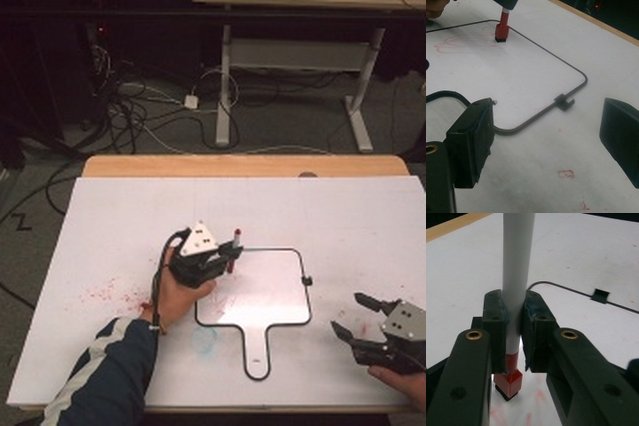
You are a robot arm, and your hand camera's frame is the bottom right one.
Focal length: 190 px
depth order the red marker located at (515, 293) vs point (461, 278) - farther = point (461, 278)
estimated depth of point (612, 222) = 428 mm
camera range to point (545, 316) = 86 mm
